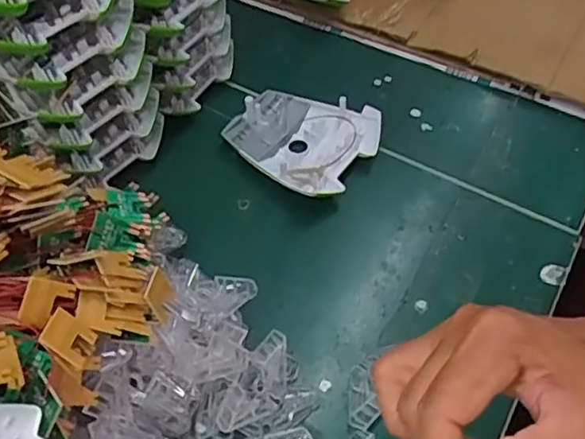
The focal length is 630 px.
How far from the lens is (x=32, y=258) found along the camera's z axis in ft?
1.116

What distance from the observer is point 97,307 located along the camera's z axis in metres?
0.332

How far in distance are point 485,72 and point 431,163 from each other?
0.396 feet

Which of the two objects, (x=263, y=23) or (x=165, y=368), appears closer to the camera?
(x=165, y=368)

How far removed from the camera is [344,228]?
47.5 centimetres

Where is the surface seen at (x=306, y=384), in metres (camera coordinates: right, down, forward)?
(0.009, 0.103, 0.395)

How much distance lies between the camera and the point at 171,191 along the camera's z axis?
0.484 m

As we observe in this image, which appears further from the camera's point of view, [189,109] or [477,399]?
[189,109]

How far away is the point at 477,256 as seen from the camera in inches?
18.23

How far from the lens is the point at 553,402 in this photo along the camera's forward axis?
258mm

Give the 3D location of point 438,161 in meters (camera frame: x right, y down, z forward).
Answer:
(0.117, -0.047, 0.514)

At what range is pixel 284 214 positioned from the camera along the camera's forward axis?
0.476m

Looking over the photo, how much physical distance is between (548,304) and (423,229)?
0.099 meters

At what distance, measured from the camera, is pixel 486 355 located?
0.262 meters

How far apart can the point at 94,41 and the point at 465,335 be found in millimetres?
301

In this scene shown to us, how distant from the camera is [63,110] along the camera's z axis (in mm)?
410

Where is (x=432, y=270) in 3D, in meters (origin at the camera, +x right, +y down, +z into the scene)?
(0.100, 0.036, 0.454)

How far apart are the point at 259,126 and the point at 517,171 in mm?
209

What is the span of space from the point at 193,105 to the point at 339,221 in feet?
0.512

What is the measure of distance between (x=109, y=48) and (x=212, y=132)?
126 mm

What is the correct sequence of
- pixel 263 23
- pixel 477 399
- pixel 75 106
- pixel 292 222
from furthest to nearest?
pixel 263 23 → pixel 292 222 → pixel 75 106 → pixel 477 399

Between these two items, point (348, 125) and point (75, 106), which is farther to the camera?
point (348, 125)

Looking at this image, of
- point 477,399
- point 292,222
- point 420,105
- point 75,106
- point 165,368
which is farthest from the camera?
point 420,105
